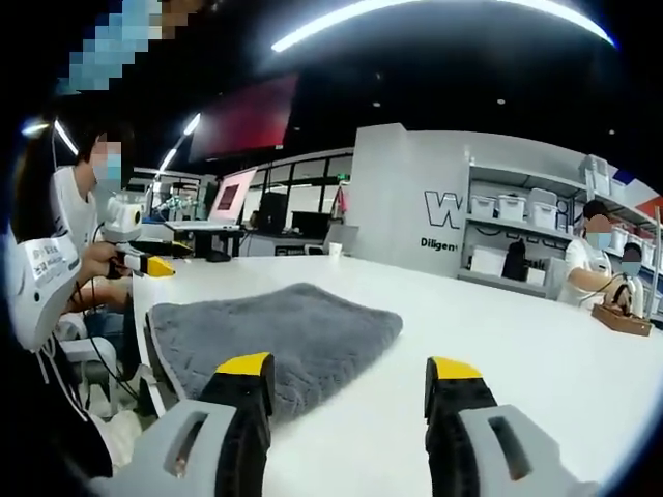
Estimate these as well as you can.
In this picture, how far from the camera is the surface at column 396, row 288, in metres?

0.701 metres.

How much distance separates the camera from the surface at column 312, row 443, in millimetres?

122 millimetres.

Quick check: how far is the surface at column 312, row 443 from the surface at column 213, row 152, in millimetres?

1047 millimetres.

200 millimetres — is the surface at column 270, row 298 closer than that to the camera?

Nope.

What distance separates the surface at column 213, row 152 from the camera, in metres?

0.766 metres.

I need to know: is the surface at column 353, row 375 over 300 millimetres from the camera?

Nope.

